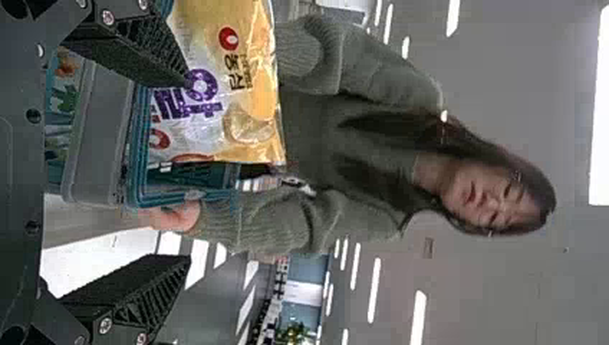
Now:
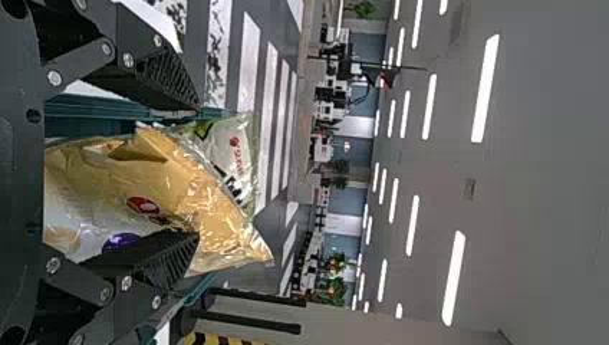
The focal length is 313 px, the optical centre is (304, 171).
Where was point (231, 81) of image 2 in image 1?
hidden
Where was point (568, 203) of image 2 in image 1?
[514, 255]
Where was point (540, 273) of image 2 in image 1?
[497, 327]
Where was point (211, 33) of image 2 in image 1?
hidden
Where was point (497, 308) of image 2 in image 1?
out of view
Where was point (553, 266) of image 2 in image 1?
[508, 319]
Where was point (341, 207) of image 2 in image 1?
[301, 274]
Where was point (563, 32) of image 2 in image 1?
[496, 110]
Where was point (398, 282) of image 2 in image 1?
out of view
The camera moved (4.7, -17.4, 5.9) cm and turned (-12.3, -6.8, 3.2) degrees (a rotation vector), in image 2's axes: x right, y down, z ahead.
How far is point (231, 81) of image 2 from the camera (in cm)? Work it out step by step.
In image 1: hidden, so can't triangulate
Depth ≈ 281.6 cm
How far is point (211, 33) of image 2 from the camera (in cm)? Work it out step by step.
In image 1: hidden, so can't triangulate
Depth ≈ 229.9 cm
